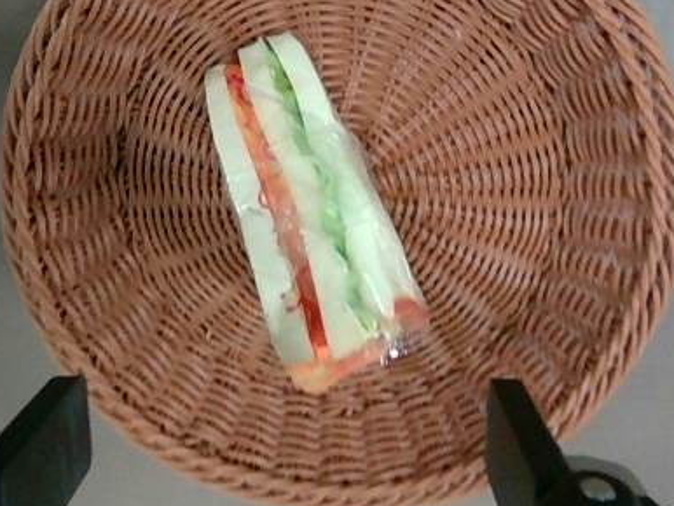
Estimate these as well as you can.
side shift to align with the basket located at (550, 93) - 4.3 in right.
fingertip advance needed to reach the basket located at (550, 93) - 6.4 in.
end effector approach distance the sandwich located at (306, 215) - 3.4 in.
